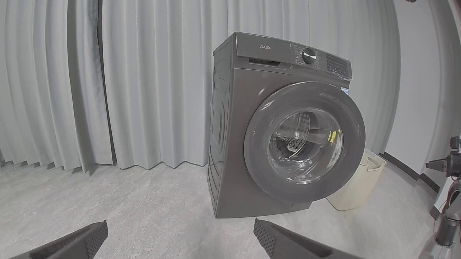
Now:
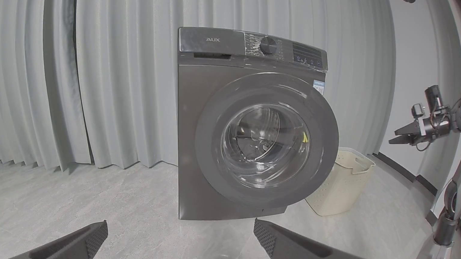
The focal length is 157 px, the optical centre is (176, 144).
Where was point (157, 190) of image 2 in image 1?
[187, 190]
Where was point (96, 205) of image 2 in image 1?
[127, 207]
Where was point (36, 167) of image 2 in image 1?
[52, 168]
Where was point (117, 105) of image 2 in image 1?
[144, 105]
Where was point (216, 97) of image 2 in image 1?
[267, 101]
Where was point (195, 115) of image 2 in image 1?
[245, 116]
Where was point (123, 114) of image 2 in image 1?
[150, 114]
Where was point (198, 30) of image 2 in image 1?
[252, 37]
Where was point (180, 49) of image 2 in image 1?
[237, 53]
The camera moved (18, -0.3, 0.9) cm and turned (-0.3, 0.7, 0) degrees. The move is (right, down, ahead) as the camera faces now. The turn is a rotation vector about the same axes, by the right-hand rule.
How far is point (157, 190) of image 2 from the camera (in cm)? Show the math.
In image 1: (187, 190)
Lens distortion: small
With the camera's turn undone = (187, 190) rotated by (0.3, -0.7, 0) degrees = (185, 189)
Shift in x = 185 - 157 = 28 px
Pixels from centre = 185 - 176 = 9 px
Depth = (focal length · move right - pixels from centre · move ahead) / shift = (157 · 18 - 9 · 0.9) / 28 = (2826 - 8.1) / 28 = 2817.9 / 28 = 100.6 cm
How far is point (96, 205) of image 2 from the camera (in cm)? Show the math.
In image 1: (127, 207)
Lens distortion: too large to triangulate
Estimated depth ≈ 83.6 cm
